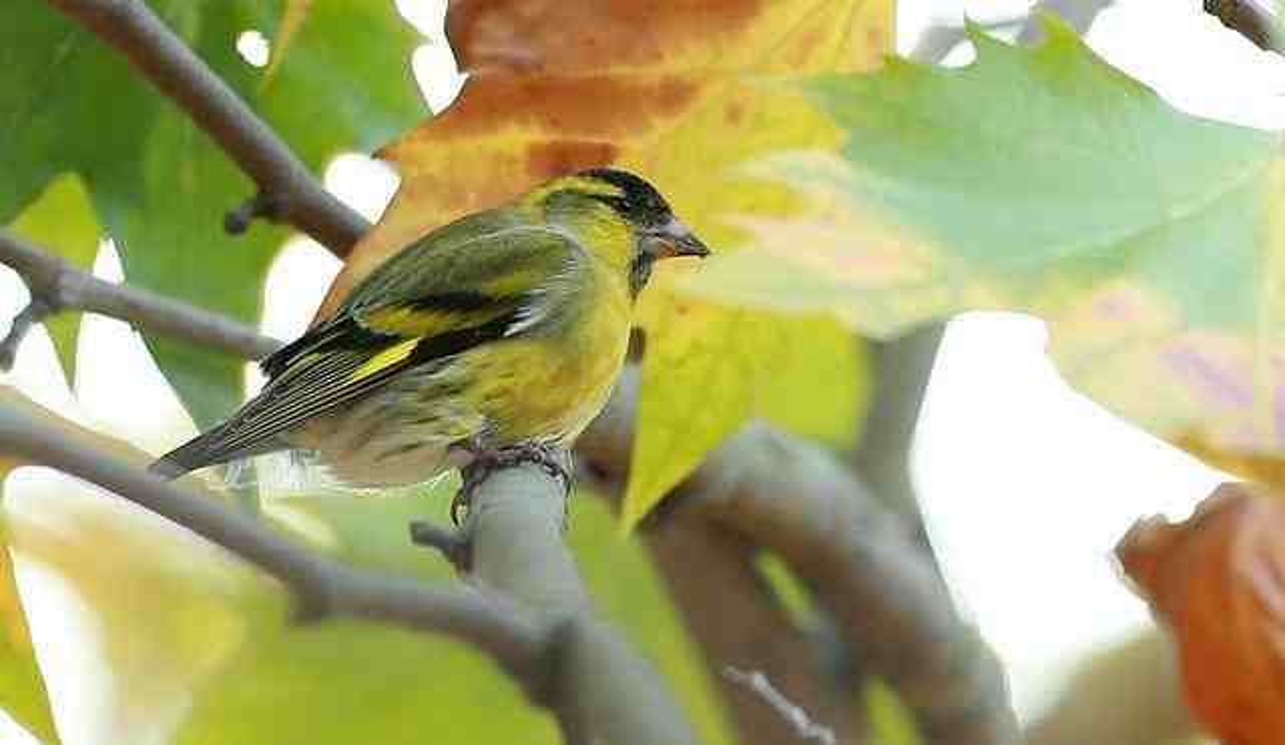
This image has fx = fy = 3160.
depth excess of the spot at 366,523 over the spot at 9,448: 30 centimeters
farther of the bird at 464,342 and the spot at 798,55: The bird at 464,342
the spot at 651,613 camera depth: 68 centimeters
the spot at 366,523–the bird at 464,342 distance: 6 centimeters
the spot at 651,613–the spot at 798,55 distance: 24 centimeters
